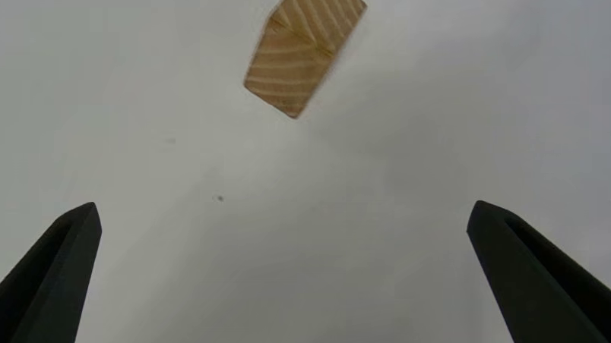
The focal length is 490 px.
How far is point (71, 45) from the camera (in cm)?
19.2
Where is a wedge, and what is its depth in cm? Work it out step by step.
Pixel: (303, 42)
Opposite edges: (266, 22), (334, 63)
Span in pixels = √((334 - 266)² + (63 - 22)²) = 79 px
Real span ≈ 2.7 cm
Depth = focal length × real span / span in pixels = 490 × 2.7 / 79 = 16.7 cm
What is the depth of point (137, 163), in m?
0.200
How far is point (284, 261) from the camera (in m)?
0.203
